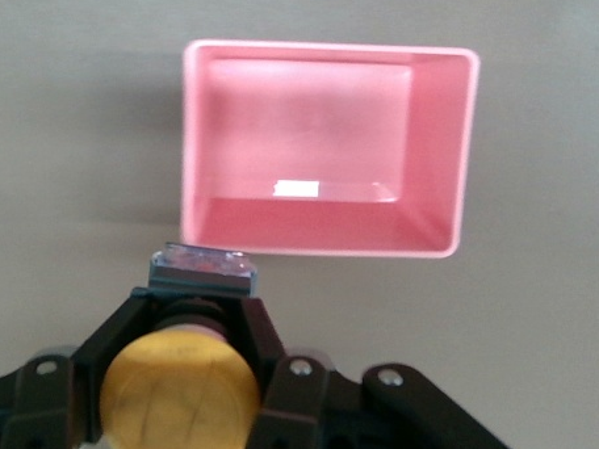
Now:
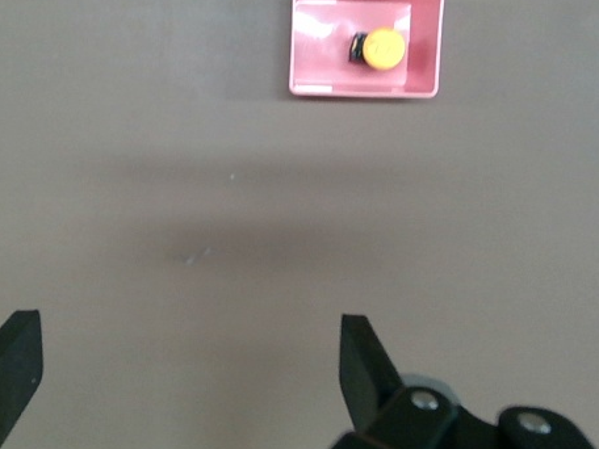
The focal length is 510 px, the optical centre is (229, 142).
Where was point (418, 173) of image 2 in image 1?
[416, 341]
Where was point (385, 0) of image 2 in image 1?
[368, 62]
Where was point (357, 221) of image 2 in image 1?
hidden
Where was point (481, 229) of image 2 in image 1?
[514, 424]
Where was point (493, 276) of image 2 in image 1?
out of view
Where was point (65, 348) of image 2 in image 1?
out of view
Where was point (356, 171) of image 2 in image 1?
[315, 338]
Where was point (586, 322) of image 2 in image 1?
out of view
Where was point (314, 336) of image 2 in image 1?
out of view
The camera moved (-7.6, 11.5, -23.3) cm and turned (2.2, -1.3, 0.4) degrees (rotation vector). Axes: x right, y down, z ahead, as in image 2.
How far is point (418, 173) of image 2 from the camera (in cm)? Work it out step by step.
Match in image 1: (416, 341)
Lens distortion: small
Corrected for the turn = (416, 341) rotated by (-2.2, 1.3, -0.4) degrees = (434, 364)
Parallax in y = 364 − 173 = 191 px
Pixels from centre = 364 − 142 = 222 px
Depth = (focal length × move down − pixels from centre × move ahead) ÷ parallax = (510 × 11.5 − 222 × (-23.3)) ÷ 191 = (5865 − (-5172.6)) ÷ 191 = 11037.6 ÷ 191 = 57.8 cm
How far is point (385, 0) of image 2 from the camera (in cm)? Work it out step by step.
Match in image 1: (368, 62)
Lens distortion: small
Corrected for the turn = (368, 62) rotated by (-2.2, 1.3, -0.4) degrees = (379, 80)
Parallax in y = 80 − 0 = 80 px
Pixels from centre = 80 − 142 = -62 px
Depth = (focal length × move down − pixels from centre × move ahead) ÷ parallax = (510 × 11.5 − (-62) × (-23.3)) ÷ 80 = (5865 − 1444.6) ÷ 80 = 4420.4 ÷ 80 = 55.3 cm
